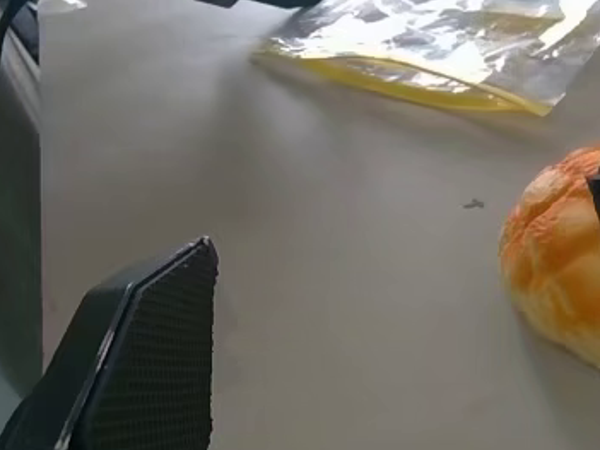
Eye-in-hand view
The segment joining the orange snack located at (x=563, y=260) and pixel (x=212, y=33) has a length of 34.4 cm.
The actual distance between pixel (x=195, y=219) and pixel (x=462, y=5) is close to 22.1 cm.
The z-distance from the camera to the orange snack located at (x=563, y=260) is 20.7 cm.
